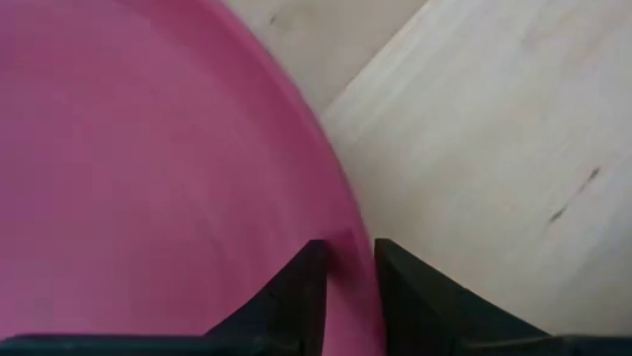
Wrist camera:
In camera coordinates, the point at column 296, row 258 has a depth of 9.3 cm.
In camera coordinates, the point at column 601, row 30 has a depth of 11.9 cm.
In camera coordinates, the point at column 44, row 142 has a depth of 12.7 cm.
